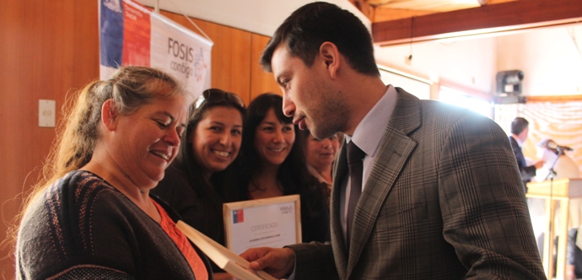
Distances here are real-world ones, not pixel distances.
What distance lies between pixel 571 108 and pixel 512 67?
172 centimetres

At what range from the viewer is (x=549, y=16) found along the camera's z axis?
4.85 metres

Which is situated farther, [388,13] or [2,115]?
[388,13]

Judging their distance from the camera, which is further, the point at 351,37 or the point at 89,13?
the point at 89,13

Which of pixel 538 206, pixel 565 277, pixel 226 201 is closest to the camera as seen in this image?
pixel 226 201

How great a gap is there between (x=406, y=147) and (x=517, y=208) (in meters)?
0.27

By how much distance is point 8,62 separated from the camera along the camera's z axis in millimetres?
2109

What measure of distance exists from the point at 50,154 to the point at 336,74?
175 cm

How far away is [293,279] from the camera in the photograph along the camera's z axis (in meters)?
1.29

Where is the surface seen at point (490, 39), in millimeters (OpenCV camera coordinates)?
(4680, -2365, 9977)

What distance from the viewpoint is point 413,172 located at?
3.15 ft

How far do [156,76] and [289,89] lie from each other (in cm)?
38

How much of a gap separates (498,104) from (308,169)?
9097 millimetres

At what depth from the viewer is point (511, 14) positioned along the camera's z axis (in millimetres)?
5059

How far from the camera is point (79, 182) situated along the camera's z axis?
0.89 m

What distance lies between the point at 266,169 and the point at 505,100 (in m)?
9.20

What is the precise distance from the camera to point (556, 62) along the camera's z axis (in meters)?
9.28

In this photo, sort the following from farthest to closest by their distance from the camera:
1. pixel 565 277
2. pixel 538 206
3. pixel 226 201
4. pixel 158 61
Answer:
pixel 538 206, pixel 565 277, pixel 158 61, pixel 226 201

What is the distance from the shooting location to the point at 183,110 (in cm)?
123

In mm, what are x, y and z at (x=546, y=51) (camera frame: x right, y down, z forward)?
(5648, -1970, 9414)

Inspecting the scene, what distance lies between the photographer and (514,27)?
511 centimetres

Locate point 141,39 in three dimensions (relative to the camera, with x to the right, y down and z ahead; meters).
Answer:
(-0.81, -0.55, 2.30)

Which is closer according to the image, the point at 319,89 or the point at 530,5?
the point at 319,89
